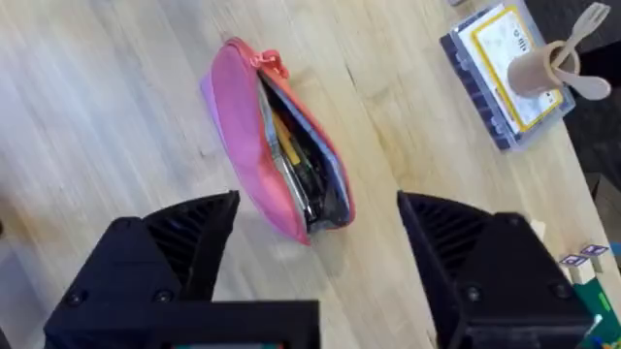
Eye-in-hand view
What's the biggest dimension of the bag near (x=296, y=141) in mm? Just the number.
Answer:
222
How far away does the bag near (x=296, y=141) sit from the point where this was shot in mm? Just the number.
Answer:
398
